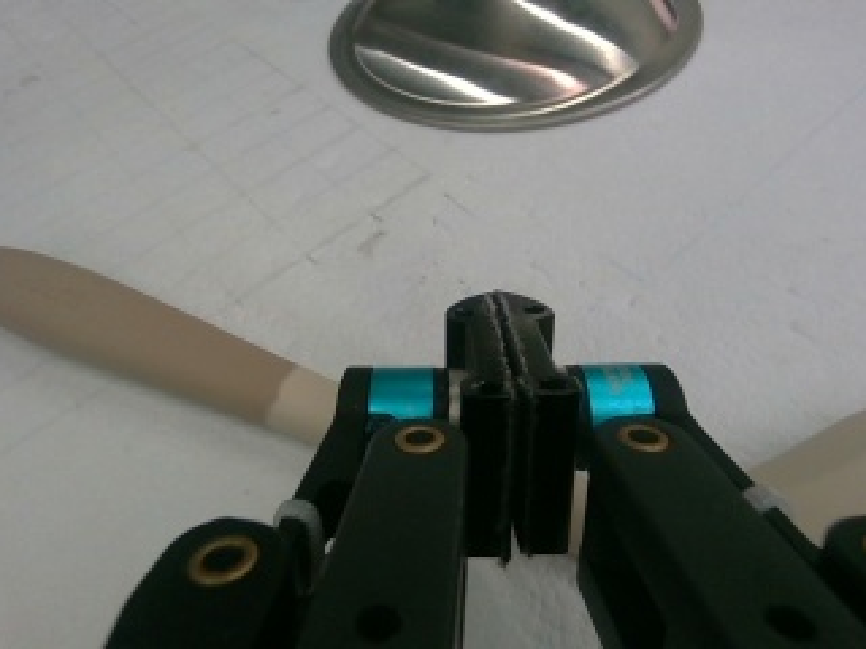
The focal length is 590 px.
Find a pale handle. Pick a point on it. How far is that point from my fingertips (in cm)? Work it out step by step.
Where the fingertips would meet: pixel (479, 357), depth ≈ 11.2 cm
Pale handle: pixel (52, 301), depth ≈ 15.4 cm
Forward = object depth - fingertip depth = 15.4 - 11.2 = 4.2 cm
Right of the fingertips ≈ -10.9 cm
Down from the fingertips ≈ -1.2 cm
Total distance = sqrt(forward^2 + right^2 + down^2) = sqrt(4.2^2 + (-10.9)^2 + (-1.2)^2) = 11.7 cm
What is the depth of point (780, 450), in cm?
11.5
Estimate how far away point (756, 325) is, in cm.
14.1
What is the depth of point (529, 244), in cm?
16.5
